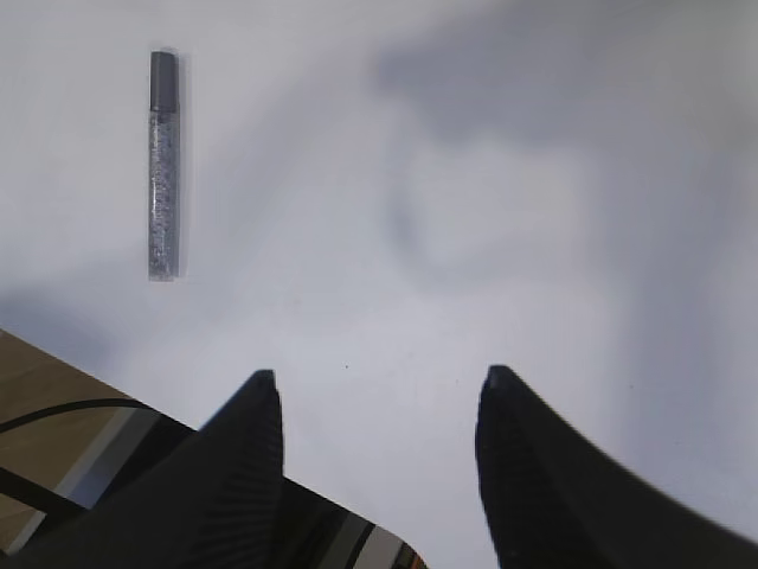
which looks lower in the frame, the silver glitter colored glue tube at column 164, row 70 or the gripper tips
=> The gripper tips.
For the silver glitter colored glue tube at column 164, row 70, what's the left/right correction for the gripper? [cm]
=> left: 11.5
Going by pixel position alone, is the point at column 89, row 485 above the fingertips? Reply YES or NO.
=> NO.
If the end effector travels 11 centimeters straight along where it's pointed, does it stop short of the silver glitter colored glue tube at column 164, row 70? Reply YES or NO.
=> YES.
